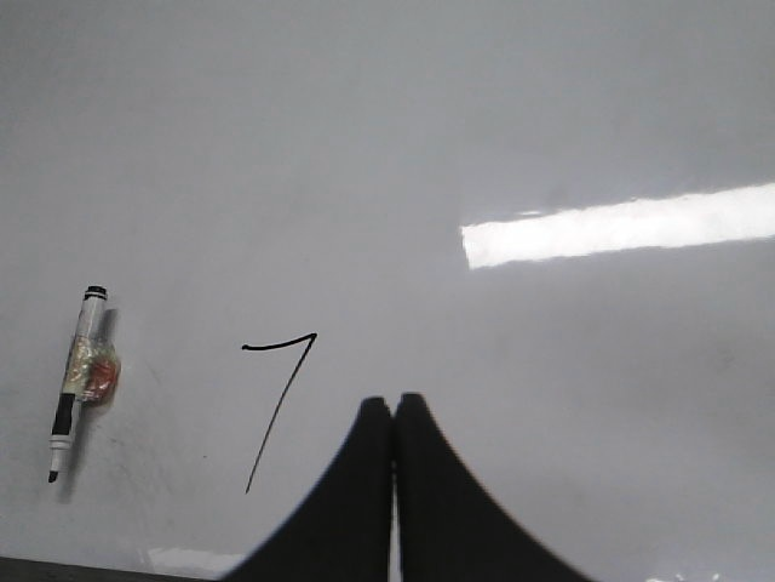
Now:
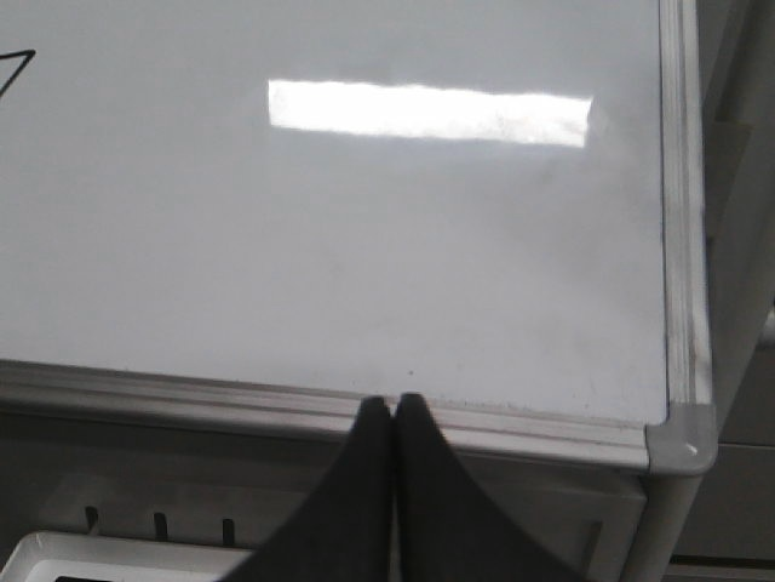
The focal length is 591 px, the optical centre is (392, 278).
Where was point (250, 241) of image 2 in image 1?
[496, 473]
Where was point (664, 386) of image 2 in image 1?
out of view
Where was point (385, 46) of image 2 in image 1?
[586, 279]
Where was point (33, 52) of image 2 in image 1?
[315, 335]
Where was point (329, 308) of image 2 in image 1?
[578, 535]
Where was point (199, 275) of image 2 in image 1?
hidden
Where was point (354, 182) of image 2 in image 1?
[579, 408]
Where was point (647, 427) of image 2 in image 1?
out of view
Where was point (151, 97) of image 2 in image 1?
[402, 354]
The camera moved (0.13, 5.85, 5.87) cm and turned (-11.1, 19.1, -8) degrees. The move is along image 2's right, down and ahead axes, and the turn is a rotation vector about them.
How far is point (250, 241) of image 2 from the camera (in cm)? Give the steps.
Match in image 1: (496, 473)
Lens distortion: small
Corrected for the turn = (496, 473) rotated by (11.1, -19.1, 8) degrees = (278, 350)
Parallax in y = 350 - 241 = 109 px
Pixels from centre = 350 - 278 = 72 px
Depth = (focal length · move down - pixels from centre · move ahead) / parallax = (591 · 5.85 - 72 · 5.87) / 109 = (3457.35 - 422.64) / 109 = 3034.71 / 109 = 27.8 cm
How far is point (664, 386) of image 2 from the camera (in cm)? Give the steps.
Match in image 1: out of view, so can't triangulate
Estimated depth ≈ 27.4 cm
